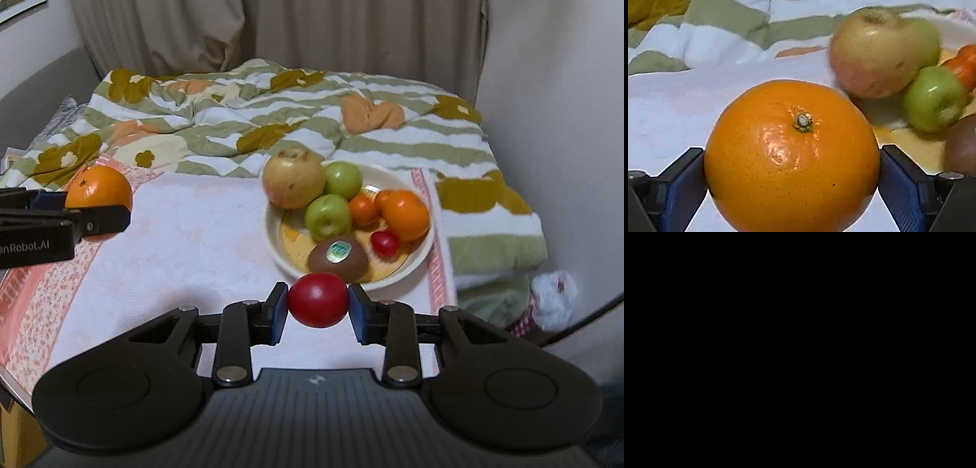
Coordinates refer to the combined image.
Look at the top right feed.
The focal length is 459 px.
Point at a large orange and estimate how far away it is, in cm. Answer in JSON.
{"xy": [792, 163], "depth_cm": 12.8}
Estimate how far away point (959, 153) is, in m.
0.32
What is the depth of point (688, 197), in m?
0.12
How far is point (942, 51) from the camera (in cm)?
45.0
